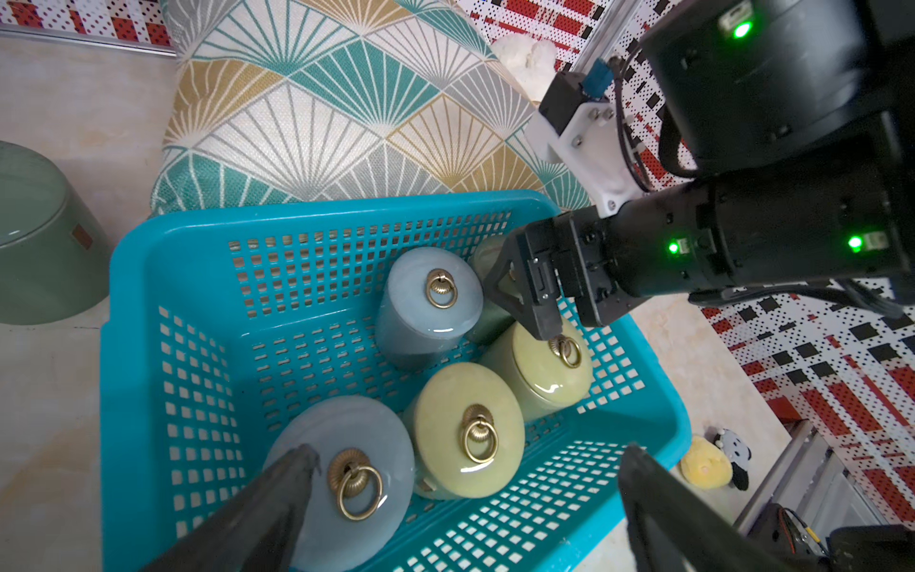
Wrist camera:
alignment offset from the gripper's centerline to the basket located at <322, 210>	left by 0.100 m; up by 0.027 m
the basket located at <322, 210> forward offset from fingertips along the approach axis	0.167 m
